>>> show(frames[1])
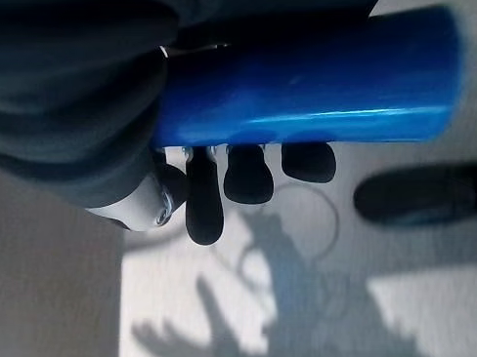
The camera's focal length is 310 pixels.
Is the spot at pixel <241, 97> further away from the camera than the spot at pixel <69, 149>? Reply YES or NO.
YES
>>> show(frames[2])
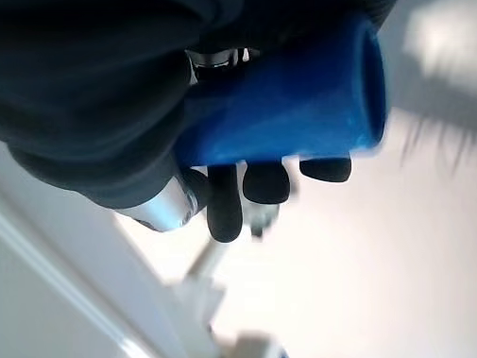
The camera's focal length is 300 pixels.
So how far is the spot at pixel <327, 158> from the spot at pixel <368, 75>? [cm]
Looks like 5.7 centimetres.
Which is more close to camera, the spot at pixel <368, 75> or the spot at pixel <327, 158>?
It's the spot at pixel <368, 75>.
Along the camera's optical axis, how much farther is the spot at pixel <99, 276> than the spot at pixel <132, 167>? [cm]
9.8 centimetres behind.
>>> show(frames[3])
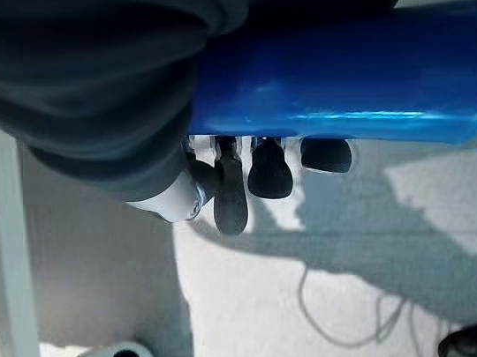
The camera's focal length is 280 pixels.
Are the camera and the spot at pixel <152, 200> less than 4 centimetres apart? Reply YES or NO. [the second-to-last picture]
NO
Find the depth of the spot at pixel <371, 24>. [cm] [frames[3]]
Looks like 8.1 centimetres.
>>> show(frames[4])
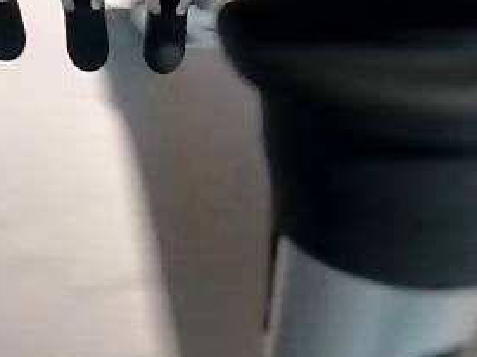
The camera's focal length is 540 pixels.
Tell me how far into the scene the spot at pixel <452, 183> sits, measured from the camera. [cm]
Its depth is about 6.8 centimetres.
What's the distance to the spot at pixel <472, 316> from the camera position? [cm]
Depth: 8.7 centimetres.
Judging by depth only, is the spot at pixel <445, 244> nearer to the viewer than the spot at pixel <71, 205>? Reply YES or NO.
YES
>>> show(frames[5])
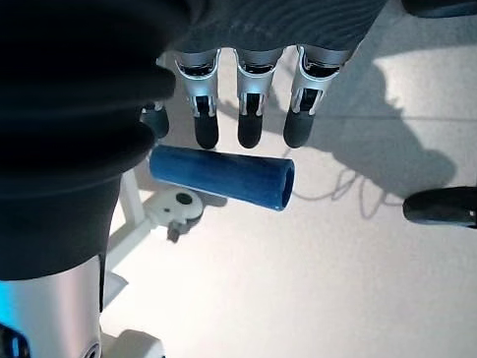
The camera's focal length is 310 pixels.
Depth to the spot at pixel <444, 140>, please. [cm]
I'd estimate 55.2 centimetres.
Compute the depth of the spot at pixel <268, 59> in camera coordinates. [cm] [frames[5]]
Estimated at 15.4 centimetres.
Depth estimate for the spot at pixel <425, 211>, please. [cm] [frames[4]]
Approximately 7.1 centimetres.
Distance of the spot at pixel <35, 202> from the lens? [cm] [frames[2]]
Approximately 13.9 centimetres.
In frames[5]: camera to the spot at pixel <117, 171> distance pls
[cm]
6.3 centimetres from the camera.
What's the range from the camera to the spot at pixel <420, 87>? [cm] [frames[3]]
Around 7.8 centimetres.
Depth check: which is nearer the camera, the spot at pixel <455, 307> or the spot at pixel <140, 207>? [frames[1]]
I'd say the spot at pixel <140, 207>.
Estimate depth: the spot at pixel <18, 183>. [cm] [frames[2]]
That's 13.2 centimetres.
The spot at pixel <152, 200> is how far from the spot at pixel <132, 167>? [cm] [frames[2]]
Best guess: 2.5 centimetres.
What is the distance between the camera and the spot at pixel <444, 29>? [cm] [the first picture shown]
Maybe 8.6 centimetres.
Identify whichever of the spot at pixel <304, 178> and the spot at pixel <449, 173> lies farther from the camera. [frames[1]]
The spot at pixel <449, 173> is deeper.
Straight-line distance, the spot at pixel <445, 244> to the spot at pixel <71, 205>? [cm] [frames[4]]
About 55.3 centimetres apart.
